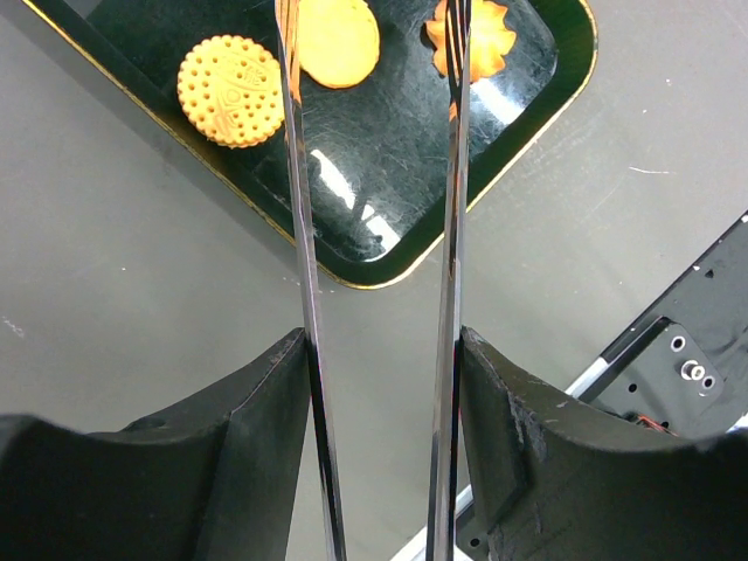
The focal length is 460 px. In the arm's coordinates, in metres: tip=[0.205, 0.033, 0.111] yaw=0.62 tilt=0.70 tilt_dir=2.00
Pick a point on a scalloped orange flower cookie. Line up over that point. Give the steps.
Scalloped orange flower cookie: pixel (492, 41)
Spot straight below the gripper: (359, 291)
Error right in the image ≈ 0.069 m
Error up in the image ≈ 0.122 m
Image right, in the arm's axes = (cos(yaw), sin(yaw)) = (cos(0.62), sin(0.62)) = (0.814, 0.581)
Image up, in the arm's axes = (-sin(yaw), cos(yaw)) = (-0.581, 0.814)
Move = error right × image right + error up × image up = 0.069 × (0.814, 0.581) + 0.122 × (-0.581, 0.814) = (-0.015, 0.139) m
Goal = tip + move = (0.205, 0.033) + (-0.015, 0.139) = (0.190, 0.172) m
Length of the move = √((-0.015)² + 0.139²) = 0.140 m
Lined up already (within 0.02 m)? 0.140 ≥ 0.02, so no
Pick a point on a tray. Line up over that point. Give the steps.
Tray: pixel (378, 139)
Spot straight below the gripper: (359, 291)
Error right in the image ≈ 0.013 m
Error up in the image ≈ 0.075 m
Image right, in the arm's axes = (cos(yaw), sin(yaw)) = (cos(0.62), sin(0.62)) = (0.814, 0.581)
Image up, in the arm's axes = (-sin(yaw), cos(yaw)) = (-0.581, 0.814)
Move = error right × image right + error up × image up = 0.013 × (0.814, 0.581) + 0.075 × (-0.581, 0.814) = (-0.033, 0.069) m
Goal = tip + move = (0.205, 0.033) + (-0.033, 0.069) = (0.172, 0.102) m
Length of the move = √((-0.033)² + 0.069²) = 0.076 m
Lined up already (within 0.02 m)? 0.076 ≥ 0.02, so no
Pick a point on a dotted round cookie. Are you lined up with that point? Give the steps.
Dotted round cookie: pixel (229, 76)
Spot straight below the gripper: (359, 291)
Error right in the image ≈ -0.057 m
Error up in the image ≈ 0.099 m
Image right, in the arm's axes = (cos(yaw), sin(yaw)) = (cos(0.62), sin(0.62)) = (0.814, 0.581)
Image up, in the arm's axes = (-sin(yaw), cos(yaw)) = (-0.581, 0.814)
Move = error right × image right + error up × image up = -0.057 × (0.814, 0.581) + 0.099 × (-0.581, 0.814) = (-0.104, 0.047) m
Goal = tip + move = (0.205, 0.033) + (-0.104, 0.047) = (0.101, 0.080) m
Length of the move = √((-0.104)² + 0.047²) = 0.114 m
Lined up (within 0.02 m)? 0.114 ≥ 0.02, so no
